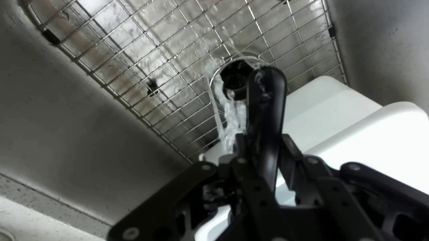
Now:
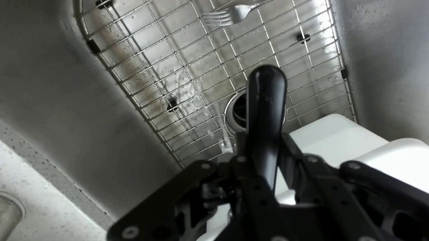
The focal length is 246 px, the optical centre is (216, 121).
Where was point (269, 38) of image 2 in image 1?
[247, 3]
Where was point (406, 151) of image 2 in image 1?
[397, 117]
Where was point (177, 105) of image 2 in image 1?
[158, 87]
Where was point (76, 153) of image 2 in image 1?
[56, 166]
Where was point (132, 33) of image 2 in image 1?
[92, 16]
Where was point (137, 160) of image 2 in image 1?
[124, 153]
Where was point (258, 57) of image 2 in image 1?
[238, 25]
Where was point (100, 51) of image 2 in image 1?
[60, 41]
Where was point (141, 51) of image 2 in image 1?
[107, 34]
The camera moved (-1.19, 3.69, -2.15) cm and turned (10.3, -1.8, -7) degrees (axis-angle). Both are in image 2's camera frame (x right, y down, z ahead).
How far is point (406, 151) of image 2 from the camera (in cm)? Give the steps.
In image 1: (397, 117)
Lens distortion: small
Corrected for the turn = (397, 117) rotated by (-10.3, 1.8, 7) degrees = (410, 186)
Disparity in y = 186 - 151 = 35 px
Pixels from centre = 186 - 121 = 65 px
Depth = (focal length × move down - pixels from centre × move ahead) / disparity = (246 × 3.69 - 65 × (-2.15)) / 35 = (907.74 - (-139.75)) / 35 = 1047.49 / 35 = 29.9 cm
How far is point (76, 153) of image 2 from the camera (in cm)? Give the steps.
In image 1: (56, 166)
Lens distortion: small
Corrected for the turn = (56, 166) rotated by (-10.3, 1.8, 7) degrees = (53, 192)
Disparity in y = 192 - 153 = 39 px
Pixels from centre = 192 - 121 = 71 px
Depth = (focal length × move down - pixels from centre × move ahead) / disparity = (246 × 3.69 - 71 × (-2.15)) / 39 = (907.74 - (-152.65)) / 39 = 1060.39 / 39 = 27.2 cm
